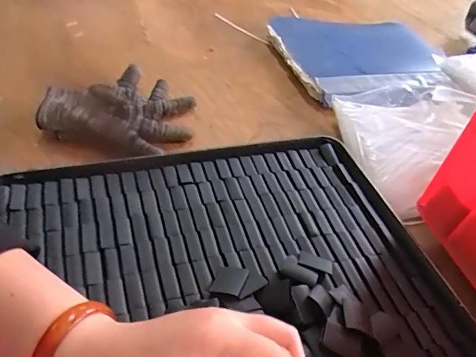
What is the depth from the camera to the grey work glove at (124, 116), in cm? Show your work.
Edges: (40, 103), (192, 137)
Real size across the line of sight ≈ 19.0 cm
Size in the image = sqrt((192 - 40)^2 + (137 - 103)^2) = 156 px
Focal length ≈ 420 px
Distance from the camera = focal length * real size / size in the image = 420 * 19.0 / 156 = 51.2 cm
